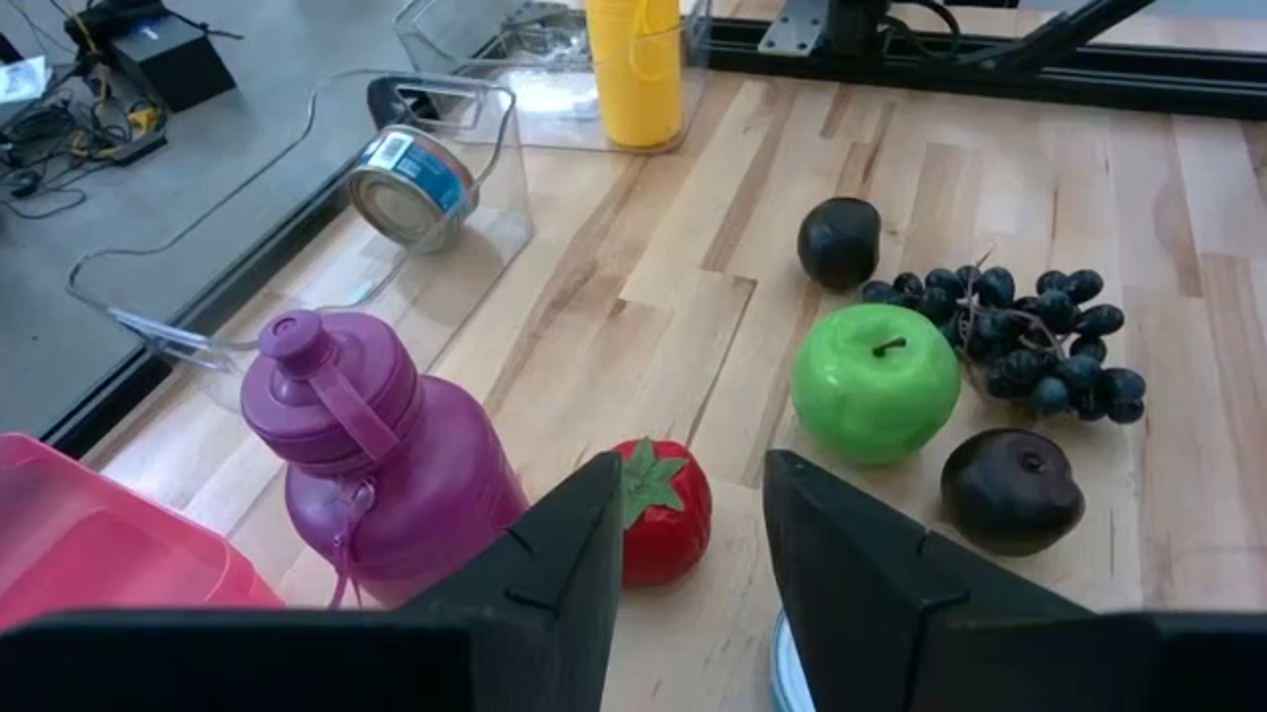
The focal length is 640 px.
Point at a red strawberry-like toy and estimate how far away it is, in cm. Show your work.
Pixel: (660, 509)
Endpoints: (659, 440), (670, 582)
Size in the image = √((670 − 659)² + (582 − 440)²) = 142 px
Physical size ≈ 6.3 cm
Distance = focal length × physical size ÷ size in the image = 640 × 6.3 ÷ 142 = 28.4 cm
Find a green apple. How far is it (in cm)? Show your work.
Pixel: (877, 382)
Endpoints: (814, 440), (932, 322)
Size in the image = √((932 − 814)² + (440 − 322)²) = 167 px
Physical size ≈ 8.0 cm
Distance = focal length × physical size ÷ size in the image = 640 × 8.0 ÷ 167 = 30.7 cm
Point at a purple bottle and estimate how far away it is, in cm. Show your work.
Pixel: (377, 469)
Endpoints: (285, 486), (469, 394)
Size in the image = √((469 − 285)² + (486 − 394)²) = 206 px
Physical size ≈ 6.6 cm
Distance = focal length × physical size ÷ size in the image = 640 × 6.6 ÷ 206 = 20.5 cm
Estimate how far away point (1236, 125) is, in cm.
49.5
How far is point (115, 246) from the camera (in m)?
2.064
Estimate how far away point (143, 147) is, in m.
2.438
